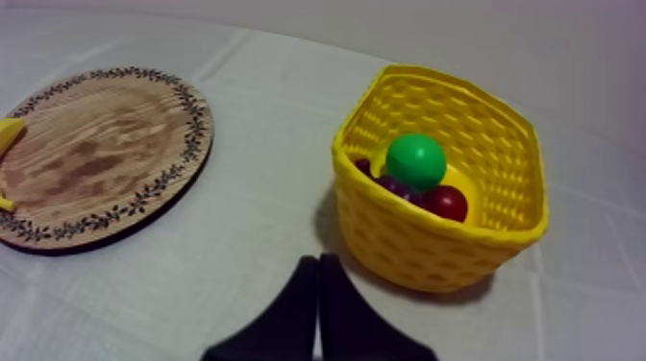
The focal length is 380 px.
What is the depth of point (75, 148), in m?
0.342
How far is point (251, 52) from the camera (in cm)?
54.5
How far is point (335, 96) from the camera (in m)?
0.497
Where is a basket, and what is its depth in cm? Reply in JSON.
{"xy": [434, 251], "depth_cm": 25.2}
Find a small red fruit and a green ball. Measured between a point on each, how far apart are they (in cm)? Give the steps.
Small red fruit: pixel (444, 204), depth ≈ 33.6 cm
Green ball: pixel (415, 160), depth ≈ 35.6 cm
Offset in the image plane ≈ 4.7 cm
Depth offset = 35.6 − 33.6 = 2.0 cm
Total distance = √(offset in the image plane² + depth offset²) = √(4.7² + 2.0²) = 5.1 cm
